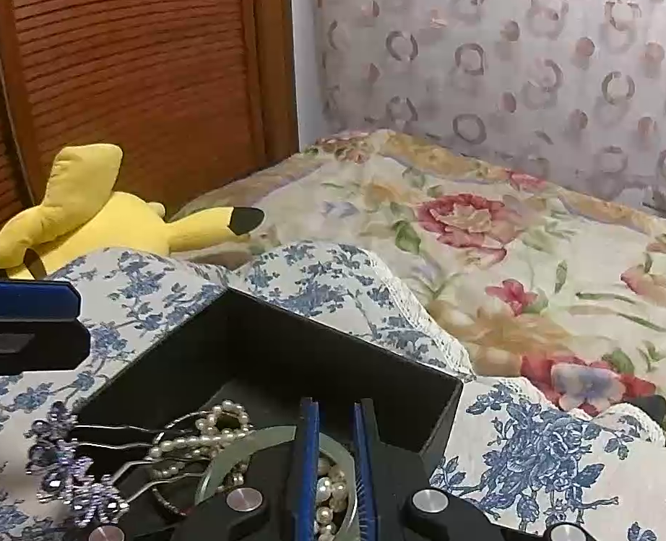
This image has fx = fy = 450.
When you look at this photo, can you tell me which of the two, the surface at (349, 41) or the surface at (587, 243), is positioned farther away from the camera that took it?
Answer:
the surface at (349, 41)
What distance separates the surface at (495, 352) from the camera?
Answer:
~62 centimetres
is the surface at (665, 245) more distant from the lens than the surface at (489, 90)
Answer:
no
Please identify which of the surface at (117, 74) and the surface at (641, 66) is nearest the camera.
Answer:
the surface at (117, 74)
